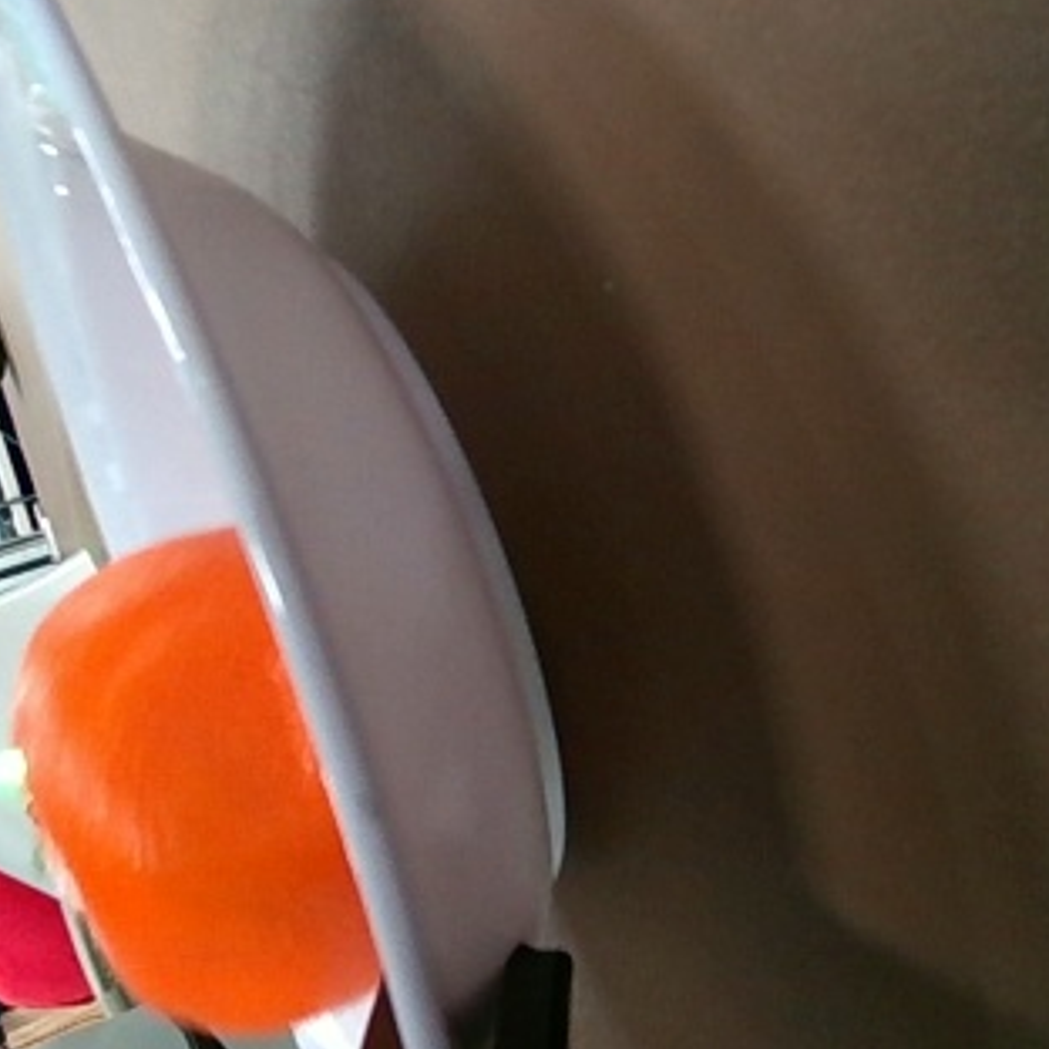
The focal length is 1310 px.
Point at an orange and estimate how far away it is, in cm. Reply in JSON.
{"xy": [159, 724], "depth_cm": 16.3}
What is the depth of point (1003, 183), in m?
0.09
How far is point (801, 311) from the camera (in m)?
0.11
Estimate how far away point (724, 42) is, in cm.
10.7
